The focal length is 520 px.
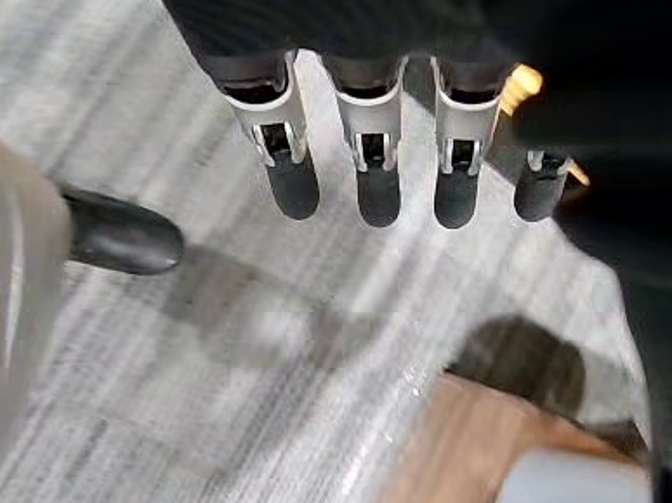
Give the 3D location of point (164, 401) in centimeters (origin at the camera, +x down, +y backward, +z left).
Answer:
(15.0, -53.7, 16.7)

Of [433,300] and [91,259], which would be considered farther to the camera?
[433,300]

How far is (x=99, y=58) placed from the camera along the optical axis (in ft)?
1.762

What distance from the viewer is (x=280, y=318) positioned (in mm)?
570

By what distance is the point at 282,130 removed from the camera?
14.8 centimetres

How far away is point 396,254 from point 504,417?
22.3 centimetres

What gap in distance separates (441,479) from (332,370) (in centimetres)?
16.7

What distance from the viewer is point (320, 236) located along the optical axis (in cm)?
58.5

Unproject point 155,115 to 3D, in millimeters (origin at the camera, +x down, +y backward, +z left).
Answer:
(-127, -546, 167)

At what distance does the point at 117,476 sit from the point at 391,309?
1.053 ft

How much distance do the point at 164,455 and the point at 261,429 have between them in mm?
94

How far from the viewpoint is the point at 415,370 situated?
612 millimetres

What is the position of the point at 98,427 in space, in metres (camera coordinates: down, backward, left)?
(0.168, -0.521, 0.221)

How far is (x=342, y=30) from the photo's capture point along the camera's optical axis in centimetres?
8.7

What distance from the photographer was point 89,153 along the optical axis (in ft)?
1.738

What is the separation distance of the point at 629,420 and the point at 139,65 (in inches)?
30.25

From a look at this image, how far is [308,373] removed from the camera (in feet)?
1.890

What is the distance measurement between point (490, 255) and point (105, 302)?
1.397 feet

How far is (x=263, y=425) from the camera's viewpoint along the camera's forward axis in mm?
561
